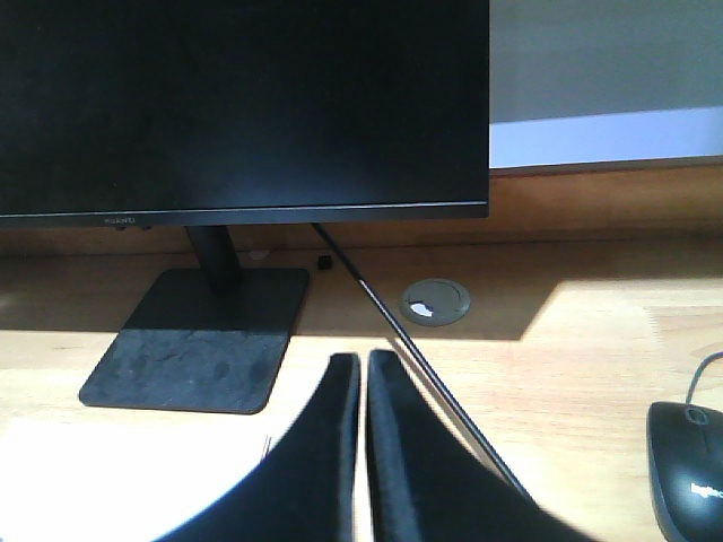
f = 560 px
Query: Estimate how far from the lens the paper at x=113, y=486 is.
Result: Around 0.420 meters
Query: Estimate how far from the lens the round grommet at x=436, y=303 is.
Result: Around 0.540 meters
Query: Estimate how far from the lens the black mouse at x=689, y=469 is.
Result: Around 0.343 meters
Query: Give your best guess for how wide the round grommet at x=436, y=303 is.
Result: Around 0.066 meters
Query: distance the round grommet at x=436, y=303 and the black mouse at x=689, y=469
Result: Around 0.248 meters
